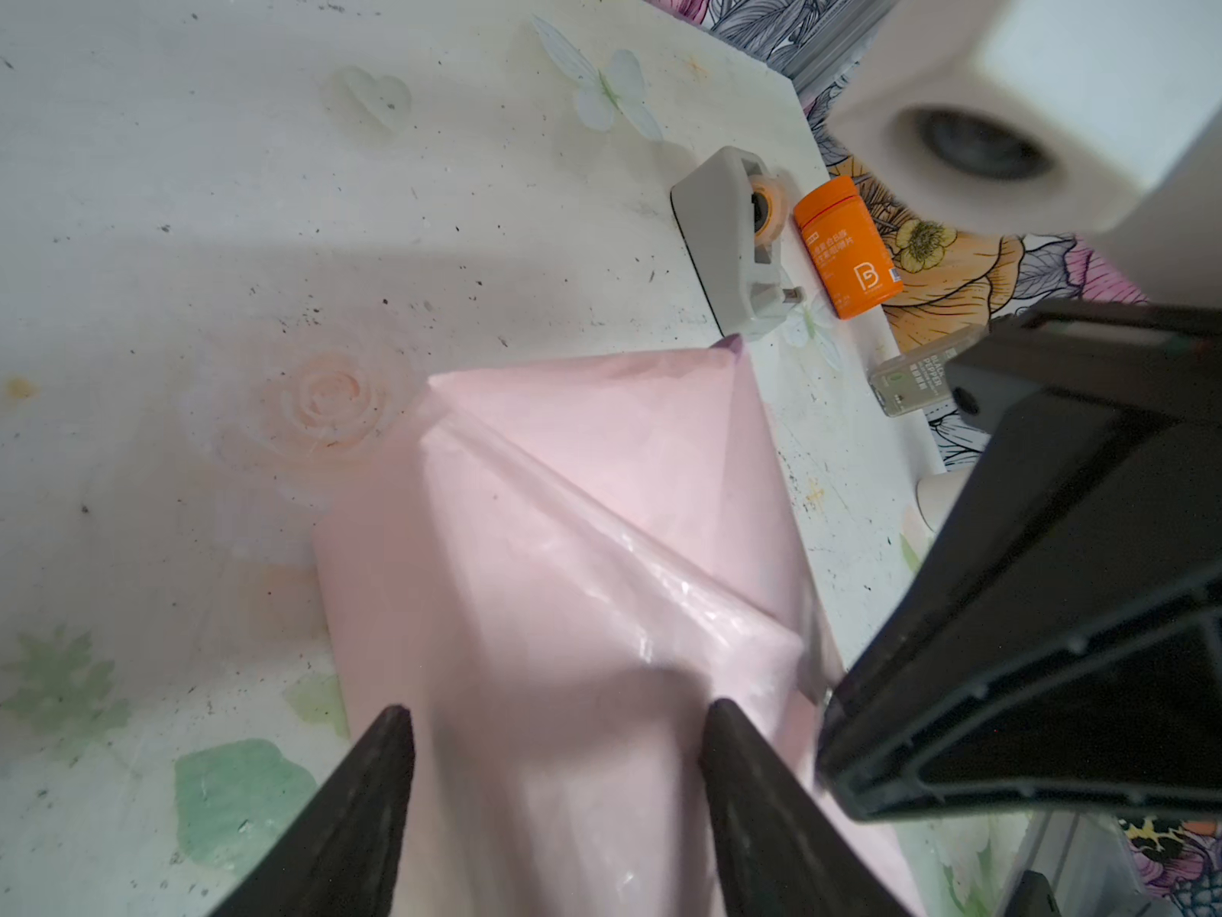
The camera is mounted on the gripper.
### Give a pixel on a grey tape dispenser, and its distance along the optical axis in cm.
<730, 238>, 35.1cm

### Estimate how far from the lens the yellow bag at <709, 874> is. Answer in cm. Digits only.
Not in view

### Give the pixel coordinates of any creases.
<560, 516>

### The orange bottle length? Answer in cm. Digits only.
11.1

